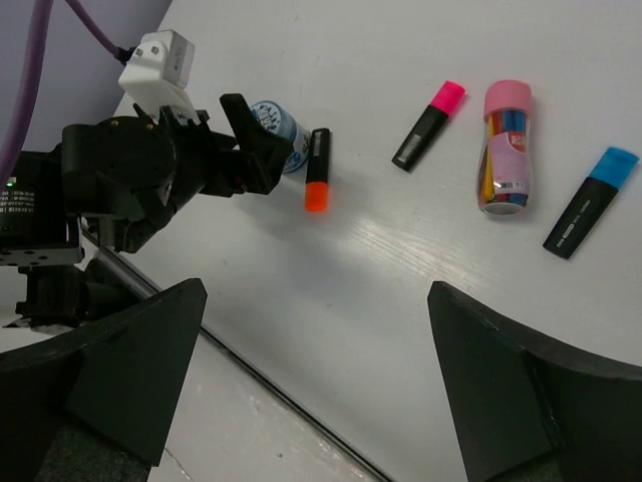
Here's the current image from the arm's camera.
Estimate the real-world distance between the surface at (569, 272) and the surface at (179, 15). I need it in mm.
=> 722 mm
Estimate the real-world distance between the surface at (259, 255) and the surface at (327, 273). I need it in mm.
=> 100 mm
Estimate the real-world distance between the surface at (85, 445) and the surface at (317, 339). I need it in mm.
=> 366 mm
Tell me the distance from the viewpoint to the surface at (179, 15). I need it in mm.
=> 685 mm
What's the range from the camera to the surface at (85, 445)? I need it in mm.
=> 80 mm
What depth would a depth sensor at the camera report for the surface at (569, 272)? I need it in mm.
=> 346 mm
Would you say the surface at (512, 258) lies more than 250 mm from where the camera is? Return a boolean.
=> true
